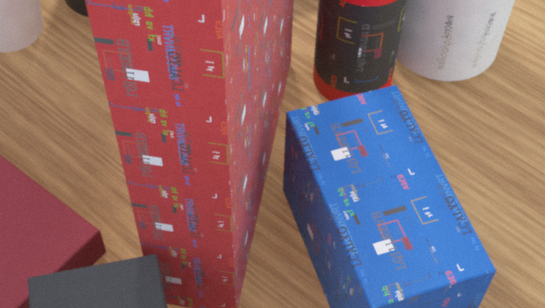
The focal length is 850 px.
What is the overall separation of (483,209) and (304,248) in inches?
4.51

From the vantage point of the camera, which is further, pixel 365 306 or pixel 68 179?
pixel 68 179

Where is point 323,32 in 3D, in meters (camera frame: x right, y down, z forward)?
(0.032, -0.076, 0.527)

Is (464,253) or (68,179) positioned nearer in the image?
(464,253)

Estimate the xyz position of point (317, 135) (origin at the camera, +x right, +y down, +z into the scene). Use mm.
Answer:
(24, -10, 452)

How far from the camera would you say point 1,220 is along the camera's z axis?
1.574 feet

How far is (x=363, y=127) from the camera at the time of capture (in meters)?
0.46

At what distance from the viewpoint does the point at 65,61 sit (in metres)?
0.58

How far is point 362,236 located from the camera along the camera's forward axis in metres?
0.42

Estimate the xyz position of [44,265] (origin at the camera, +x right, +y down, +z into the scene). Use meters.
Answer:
(-0.124, 0.061, 0.463)

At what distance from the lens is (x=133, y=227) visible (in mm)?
508

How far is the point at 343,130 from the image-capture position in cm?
45.4

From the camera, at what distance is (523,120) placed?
0.56 meters

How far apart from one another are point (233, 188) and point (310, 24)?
257 mm

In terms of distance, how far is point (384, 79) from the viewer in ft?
1.81

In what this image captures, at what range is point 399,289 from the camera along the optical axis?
399 millimetres

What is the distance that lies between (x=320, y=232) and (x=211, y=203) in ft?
0.30

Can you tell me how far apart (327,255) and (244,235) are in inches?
1.80

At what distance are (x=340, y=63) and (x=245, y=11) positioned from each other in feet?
0.67

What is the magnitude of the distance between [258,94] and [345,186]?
6.5cm
